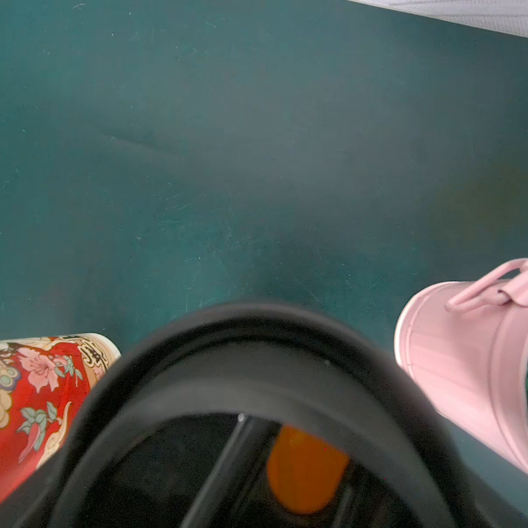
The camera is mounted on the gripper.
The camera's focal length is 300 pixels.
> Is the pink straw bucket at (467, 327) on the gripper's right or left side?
right
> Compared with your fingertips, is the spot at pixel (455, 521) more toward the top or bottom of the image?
bottom
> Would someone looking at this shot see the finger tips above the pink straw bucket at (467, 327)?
no
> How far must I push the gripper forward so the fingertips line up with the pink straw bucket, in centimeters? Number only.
6.0
